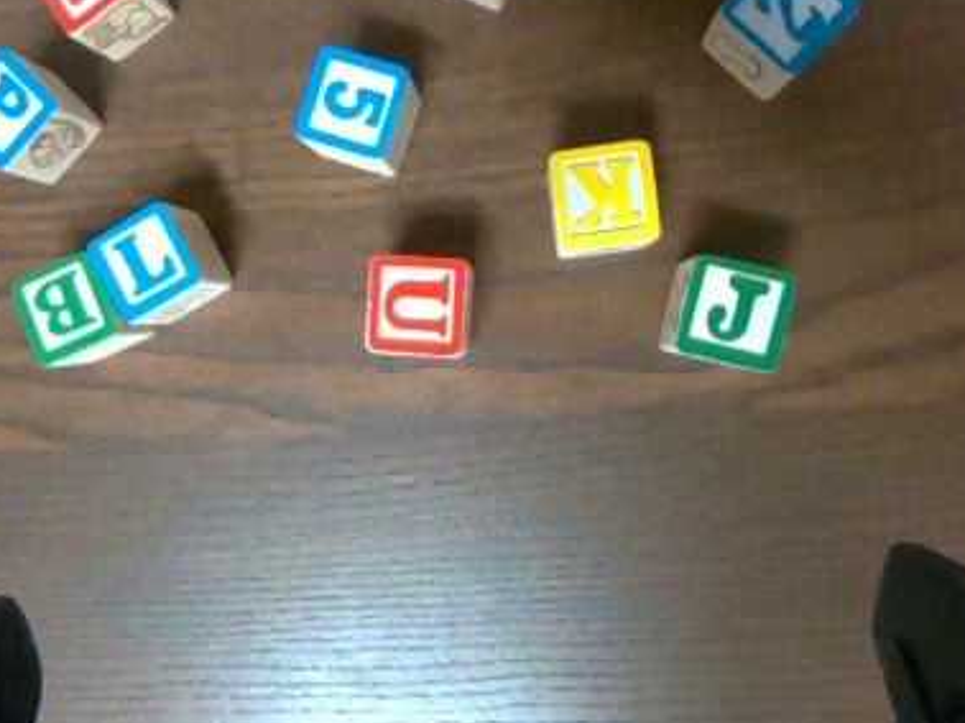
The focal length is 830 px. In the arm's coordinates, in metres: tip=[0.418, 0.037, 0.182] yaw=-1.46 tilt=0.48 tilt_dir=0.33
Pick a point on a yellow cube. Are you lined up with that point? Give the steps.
Yellow cube: at (601, 177)
Going straight down, the gripper lands at: (492, 462)
Gap right in the picture ~ 0.034 m
Gap up in the picture ~ 0.089 m
Picture right, in the arm's axes = (cos(yaw), sin(yaw)) = (cos(-1.46), sin(-1.46)) = (0.111, -0.994)
Picture up, in the arm's axes = (-sin(yaw), cos(yaw)) = (0.994, 0.111)
Move = gap right * picture right + gap up * picture up = 0.034 * (0.111, -0.994) + 0.089 * (0.994, 0.111) = (0.092, -0.024) m
Goal = tip + move = (0.418, 0.037) + (0.092, -0.024) = (0.510, 0.013) m
Distance to move = sqrt(0.092**2 + (-0.024)**2) = 0.095 m
Lined up (within 0.02 m)? 0.095 >= 0.02, so no
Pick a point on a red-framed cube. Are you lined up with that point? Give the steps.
Red-framed cube: at (419, 289)
Going straight down, the gripper lands at: (492, 462)
Gap right in the picture ~ -0.021 m
Gap up in the picture ~ 0.056 m
Picture right, in the arm's axes = (cos(yaw), sin(yaw)) = (cos(-1.46), sin(-1.46)) = (0.111, -0.994)
Picture up, in the arm's axes = (-sin(yaw), cos(yaw)) = (0.994, 0.111)
Move = gap right * picture right + gap up * picture up = -0.021 * (0.111, -0.994) + 0.056 * (0.994, 0.111) = (0.053, 0.027) m
Goal = tip + move = (0.418, 0.037) + (0.053, 0.027) = (0.471, 0.064) m
Distance to move = sqrt(0.053**2 + 0.027**2) = 0.059 m
Lined up (within 0.02 m)? 0.059 >= 0.02, so no
